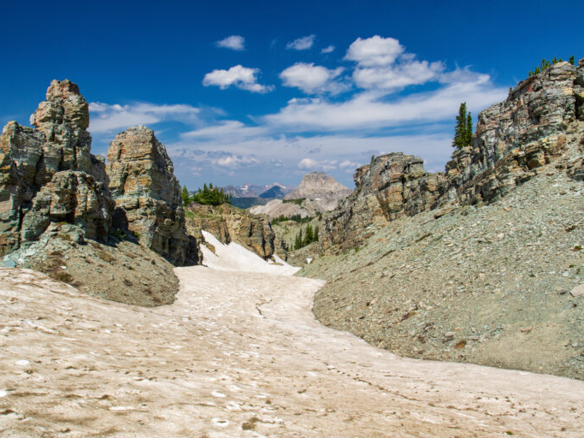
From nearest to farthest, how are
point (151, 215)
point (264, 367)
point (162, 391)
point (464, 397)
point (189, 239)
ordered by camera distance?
point (162, 391), point (464, 397), point (264, 367), point (151, 215), point (189, 239)

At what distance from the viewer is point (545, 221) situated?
18.8 metres

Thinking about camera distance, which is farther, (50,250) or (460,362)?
(50,250)

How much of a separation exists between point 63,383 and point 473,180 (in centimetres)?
3251

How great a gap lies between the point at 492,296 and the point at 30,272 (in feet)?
68.7

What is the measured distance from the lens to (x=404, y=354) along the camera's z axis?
1408 cm

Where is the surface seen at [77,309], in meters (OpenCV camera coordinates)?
(-8.24, 3.47, 13.61)

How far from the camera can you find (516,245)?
18.2m

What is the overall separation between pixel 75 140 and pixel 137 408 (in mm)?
25211

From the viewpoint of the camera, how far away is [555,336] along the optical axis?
11.7m

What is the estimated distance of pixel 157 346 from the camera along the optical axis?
11.3m

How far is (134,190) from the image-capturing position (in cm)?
3494

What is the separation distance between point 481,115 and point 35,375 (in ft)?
131

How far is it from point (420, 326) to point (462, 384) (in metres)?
5.82

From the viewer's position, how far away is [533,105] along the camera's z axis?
28.4 meters

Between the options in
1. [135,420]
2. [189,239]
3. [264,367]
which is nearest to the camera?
[135,420]

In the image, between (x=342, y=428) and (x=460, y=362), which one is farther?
(x=460, y=362)

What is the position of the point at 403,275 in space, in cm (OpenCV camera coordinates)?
(687, 347, 2198)

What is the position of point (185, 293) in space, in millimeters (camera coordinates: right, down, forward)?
(-7205, 5090, 24113)

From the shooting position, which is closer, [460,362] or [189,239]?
[460,362]

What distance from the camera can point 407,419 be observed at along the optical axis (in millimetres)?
6953

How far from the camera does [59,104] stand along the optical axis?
25660mm

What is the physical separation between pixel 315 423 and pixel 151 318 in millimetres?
11939
